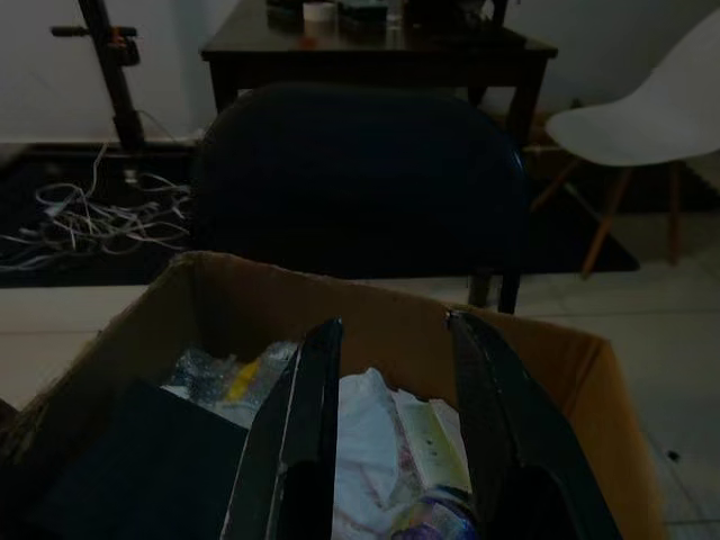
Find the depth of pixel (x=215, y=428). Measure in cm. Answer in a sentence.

Along the camera's viewing axis, pixel (x=215, y=428) is 42.4cm out.

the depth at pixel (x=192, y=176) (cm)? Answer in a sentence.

The camera sees pixel (x=192, y=176) at a depth of 56.7cm.

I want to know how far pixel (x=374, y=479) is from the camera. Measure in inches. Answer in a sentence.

The distance from the camera to pixel (x=374, y=479) is 15.5in.

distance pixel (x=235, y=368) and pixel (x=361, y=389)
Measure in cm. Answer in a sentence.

The direct distance between pixel (x=235, y=368) and pixel (x=361, y=389) works out to 16.5cm.

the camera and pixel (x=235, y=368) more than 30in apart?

no

